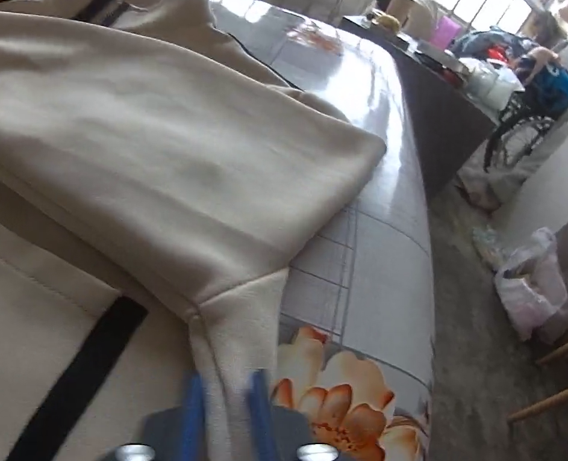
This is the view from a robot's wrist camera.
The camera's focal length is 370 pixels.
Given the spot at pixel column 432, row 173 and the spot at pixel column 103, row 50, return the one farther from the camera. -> the spot at pixel column 432, row 173
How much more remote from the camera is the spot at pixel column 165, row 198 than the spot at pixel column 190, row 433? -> approximately 3.3in
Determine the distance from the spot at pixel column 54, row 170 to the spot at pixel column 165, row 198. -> approximately 2.2in
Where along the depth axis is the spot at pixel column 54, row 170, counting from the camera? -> approximately 5.7in
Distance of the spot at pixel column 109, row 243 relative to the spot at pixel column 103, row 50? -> approximately 6.2in
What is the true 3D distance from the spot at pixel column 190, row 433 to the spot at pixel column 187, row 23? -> approximately 12.7in
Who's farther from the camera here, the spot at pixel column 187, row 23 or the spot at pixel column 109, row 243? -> the spot at pixel column 187, row 23
